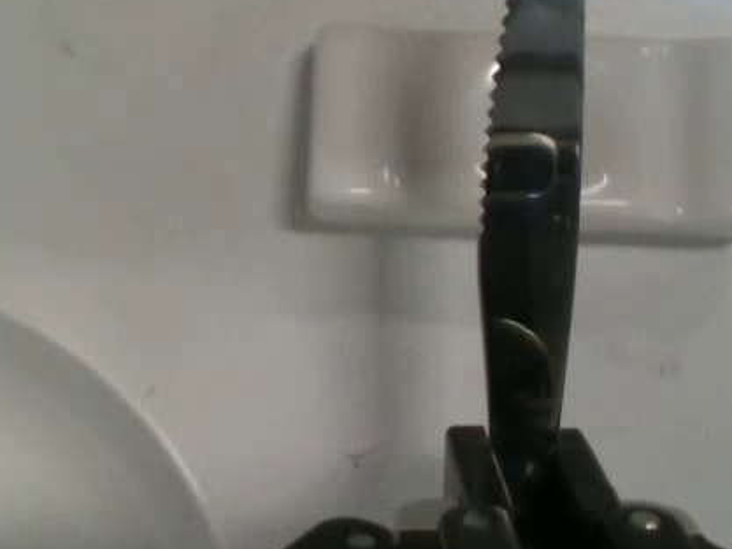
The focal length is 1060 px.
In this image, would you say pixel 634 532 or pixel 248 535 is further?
pixel 248 535

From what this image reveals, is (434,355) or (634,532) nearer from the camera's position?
(634,532)

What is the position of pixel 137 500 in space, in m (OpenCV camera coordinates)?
(-0.051, 0.051, 0.236)

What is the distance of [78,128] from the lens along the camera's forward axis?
0.250m

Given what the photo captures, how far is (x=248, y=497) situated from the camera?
24.9 cm

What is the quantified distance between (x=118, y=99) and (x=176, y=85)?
14 millimetres

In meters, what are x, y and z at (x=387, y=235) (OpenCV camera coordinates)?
(0.005, -0.009, 0.254)

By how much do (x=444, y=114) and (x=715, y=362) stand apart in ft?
0.289

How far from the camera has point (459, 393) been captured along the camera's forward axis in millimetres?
253

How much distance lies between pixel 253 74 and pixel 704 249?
0.115 meters

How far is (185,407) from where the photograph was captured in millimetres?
249

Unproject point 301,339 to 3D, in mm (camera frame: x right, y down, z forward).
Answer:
(-15, 16, 252)

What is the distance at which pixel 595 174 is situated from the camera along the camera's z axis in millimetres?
241

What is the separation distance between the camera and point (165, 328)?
0.820 ft

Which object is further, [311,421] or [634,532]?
[311,421]

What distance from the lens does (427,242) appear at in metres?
0.254

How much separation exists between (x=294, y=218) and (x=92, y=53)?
0.061 meters

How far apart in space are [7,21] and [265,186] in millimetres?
72

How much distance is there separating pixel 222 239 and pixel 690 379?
0.382 ft

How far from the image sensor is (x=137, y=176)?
251mm

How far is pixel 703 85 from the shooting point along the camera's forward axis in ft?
0.801
